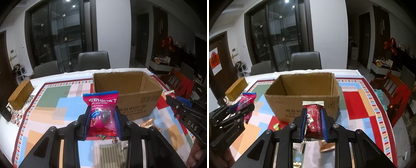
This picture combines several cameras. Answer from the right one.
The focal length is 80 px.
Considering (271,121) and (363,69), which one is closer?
(271,121)

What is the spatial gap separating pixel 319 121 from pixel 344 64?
1468mm

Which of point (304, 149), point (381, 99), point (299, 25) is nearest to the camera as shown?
point (304, 149)

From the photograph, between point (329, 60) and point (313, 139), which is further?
point (329, 60)

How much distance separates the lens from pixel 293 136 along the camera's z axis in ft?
0.207

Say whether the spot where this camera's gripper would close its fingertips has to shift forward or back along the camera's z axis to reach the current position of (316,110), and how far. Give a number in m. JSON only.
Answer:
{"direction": "back", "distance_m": 0.018}

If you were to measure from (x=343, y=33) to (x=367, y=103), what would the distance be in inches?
47.39

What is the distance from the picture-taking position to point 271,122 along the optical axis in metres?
0.305

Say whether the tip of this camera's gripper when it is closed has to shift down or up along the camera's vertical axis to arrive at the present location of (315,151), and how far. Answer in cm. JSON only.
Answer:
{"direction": "down", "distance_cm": 17.3}

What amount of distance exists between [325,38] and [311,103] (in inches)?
51.98

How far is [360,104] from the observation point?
347mm

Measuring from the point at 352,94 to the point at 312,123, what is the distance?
0.377 m

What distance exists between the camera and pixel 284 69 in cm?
171.4

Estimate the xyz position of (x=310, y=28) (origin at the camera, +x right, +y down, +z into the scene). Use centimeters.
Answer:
(-5.5, -99.3, 102.6)

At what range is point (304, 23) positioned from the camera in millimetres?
1046

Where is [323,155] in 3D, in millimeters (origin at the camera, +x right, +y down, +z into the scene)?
(31, 218, 194)

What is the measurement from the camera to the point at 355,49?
2.769 meters

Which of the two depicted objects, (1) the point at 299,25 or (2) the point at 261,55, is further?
(2) the point at 261,55

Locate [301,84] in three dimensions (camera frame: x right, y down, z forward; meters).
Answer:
(-0.053, -0.019, 0.353)

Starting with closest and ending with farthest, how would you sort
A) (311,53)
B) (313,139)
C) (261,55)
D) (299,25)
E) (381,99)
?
(313,139) → (381,99) → (311,53) → (299,25) → (261,55)

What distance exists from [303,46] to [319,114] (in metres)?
1.484

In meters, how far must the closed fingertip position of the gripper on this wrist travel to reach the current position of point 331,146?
0.171

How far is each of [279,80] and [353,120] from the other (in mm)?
360

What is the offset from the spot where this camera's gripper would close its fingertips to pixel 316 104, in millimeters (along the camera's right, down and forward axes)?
(3, -13, -11)

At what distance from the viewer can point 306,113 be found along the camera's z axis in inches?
4.29

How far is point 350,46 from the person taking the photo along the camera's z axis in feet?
9.231

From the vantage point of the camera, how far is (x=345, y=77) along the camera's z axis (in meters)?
0.557
